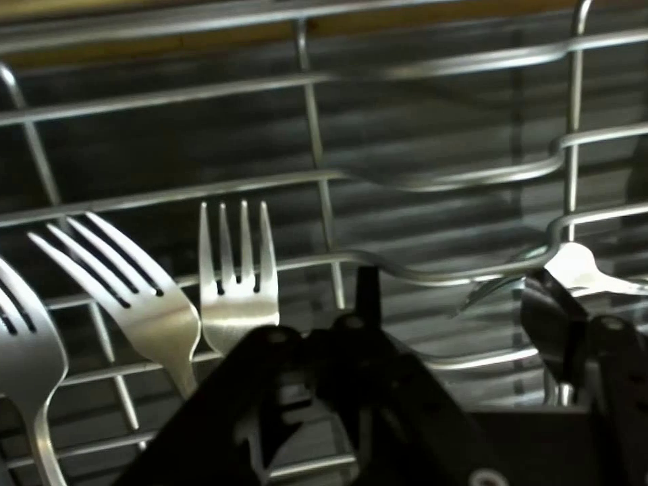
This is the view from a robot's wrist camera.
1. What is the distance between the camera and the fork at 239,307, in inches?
7.0 inches
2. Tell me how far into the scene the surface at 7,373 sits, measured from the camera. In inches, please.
7.0 inches
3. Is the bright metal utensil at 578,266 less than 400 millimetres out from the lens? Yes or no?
Yes
